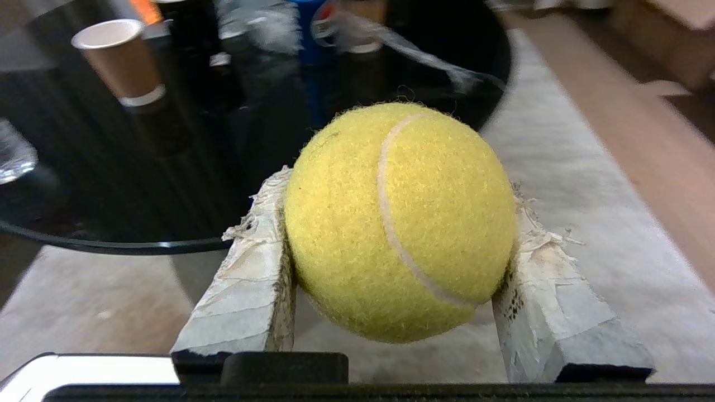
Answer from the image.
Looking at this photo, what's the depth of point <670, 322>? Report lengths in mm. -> about 708 mm
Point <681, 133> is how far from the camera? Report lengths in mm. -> about 1072 mm
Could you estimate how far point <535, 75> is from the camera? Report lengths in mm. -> about 1294 mm
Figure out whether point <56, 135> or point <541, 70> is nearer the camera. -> point <56, 135>
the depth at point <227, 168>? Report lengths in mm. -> about 425 mm
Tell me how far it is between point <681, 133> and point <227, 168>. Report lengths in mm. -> about 1314 mm
